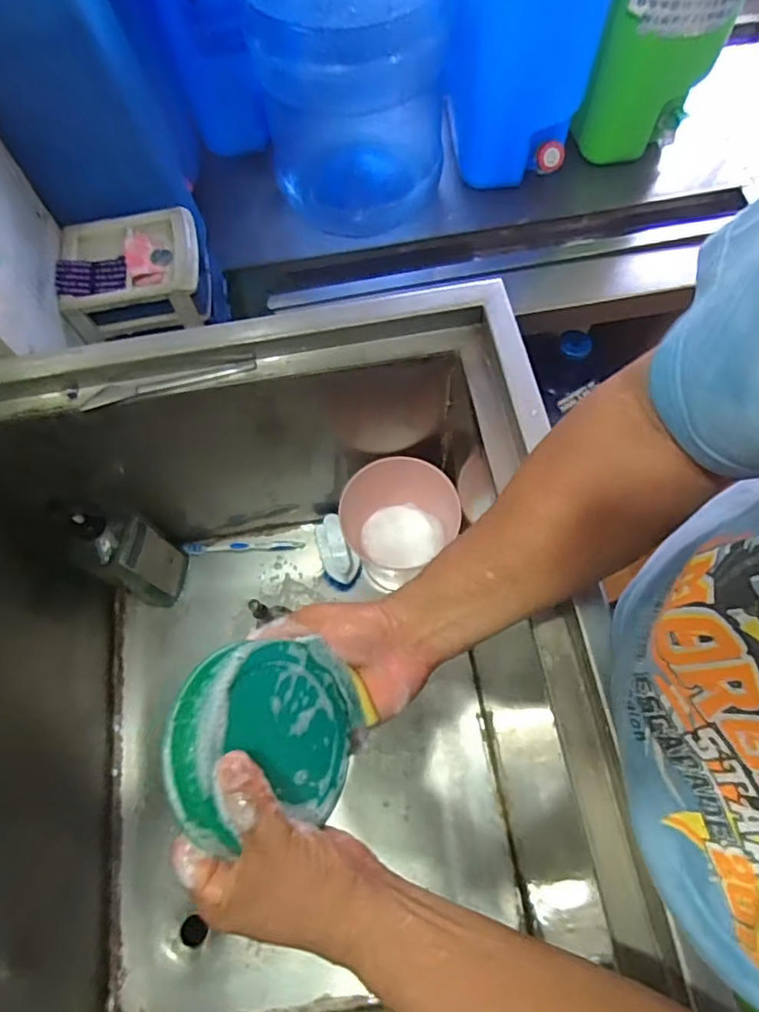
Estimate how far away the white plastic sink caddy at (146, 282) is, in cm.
71.9
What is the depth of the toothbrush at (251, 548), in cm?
88.2
